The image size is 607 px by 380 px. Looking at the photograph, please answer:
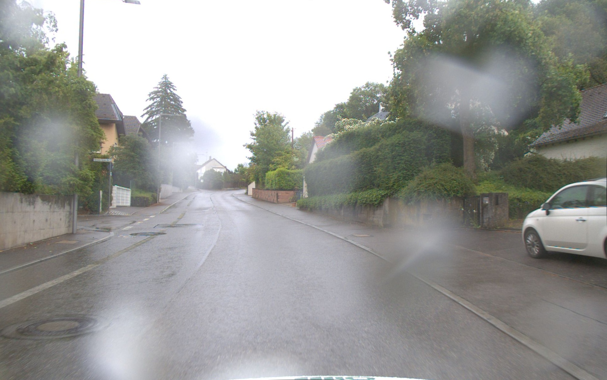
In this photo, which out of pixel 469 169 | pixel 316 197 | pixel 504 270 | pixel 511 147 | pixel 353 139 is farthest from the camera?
pixel 511 147

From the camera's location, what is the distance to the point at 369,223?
71.5 feet

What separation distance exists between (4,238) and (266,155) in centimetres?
5148

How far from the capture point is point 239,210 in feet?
123

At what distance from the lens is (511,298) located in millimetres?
6725

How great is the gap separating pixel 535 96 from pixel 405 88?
23.0 feet

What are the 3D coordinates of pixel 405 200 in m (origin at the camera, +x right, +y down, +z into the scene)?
(3.68, 0.48, 19.33)

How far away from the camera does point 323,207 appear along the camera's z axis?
104 ft

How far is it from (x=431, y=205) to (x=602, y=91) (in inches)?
782

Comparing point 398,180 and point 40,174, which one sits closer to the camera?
point 40,174

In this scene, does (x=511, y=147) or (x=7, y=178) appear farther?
(x=511, y=147)

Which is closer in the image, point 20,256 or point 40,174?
point 20,256

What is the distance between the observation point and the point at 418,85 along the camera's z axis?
19.9 metres

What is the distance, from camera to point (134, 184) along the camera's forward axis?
42436 millimetres

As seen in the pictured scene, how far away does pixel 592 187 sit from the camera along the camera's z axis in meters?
9.01

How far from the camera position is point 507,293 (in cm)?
703

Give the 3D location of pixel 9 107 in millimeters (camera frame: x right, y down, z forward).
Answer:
(-7169, -1810, 12250)

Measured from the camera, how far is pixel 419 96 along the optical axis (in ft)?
70.2

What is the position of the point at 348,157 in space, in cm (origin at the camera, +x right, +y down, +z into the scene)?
(208, -144, 2653)

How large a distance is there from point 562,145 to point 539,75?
43.7ft

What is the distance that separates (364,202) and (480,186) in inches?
220

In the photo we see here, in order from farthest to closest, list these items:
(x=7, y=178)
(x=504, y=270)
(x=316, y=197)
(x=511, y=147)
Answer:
(x=511, y=147) → (x=316, y=197) → (x=7, y=178) → (x=504, y=270)

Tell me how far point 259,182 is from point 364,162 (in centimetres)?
5112
